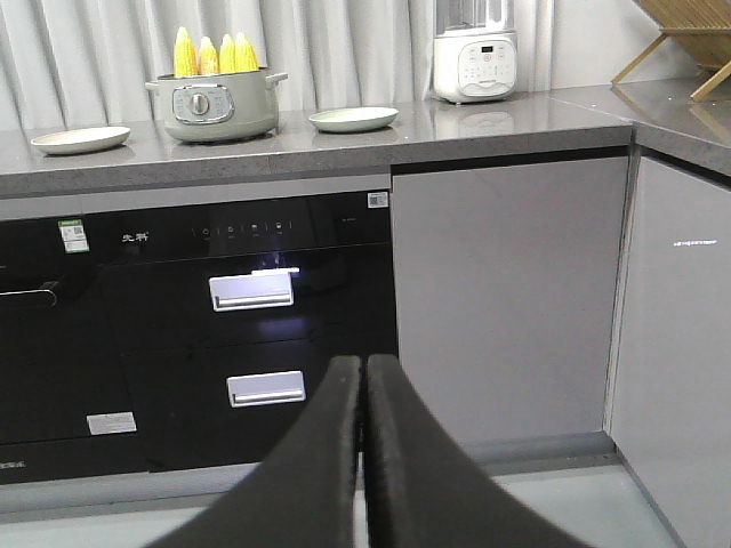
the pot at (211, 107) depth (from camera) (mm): 1120
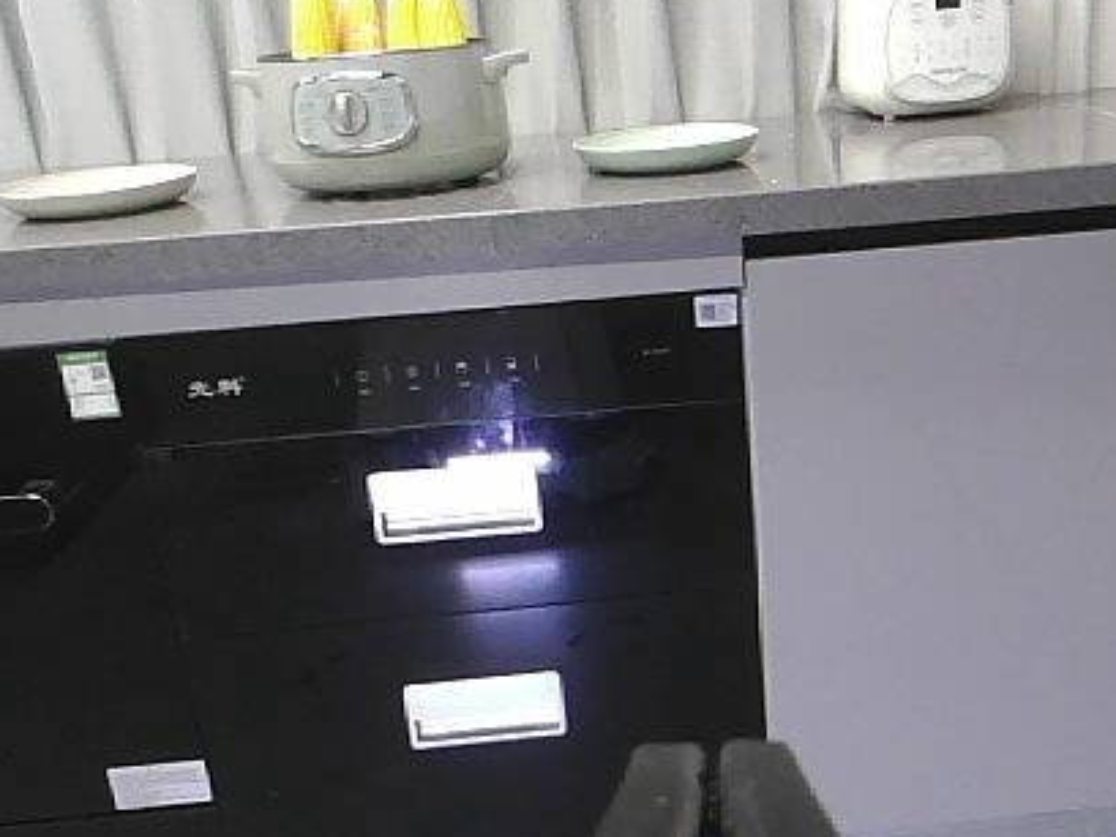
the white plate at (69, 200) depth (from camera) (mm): 1322
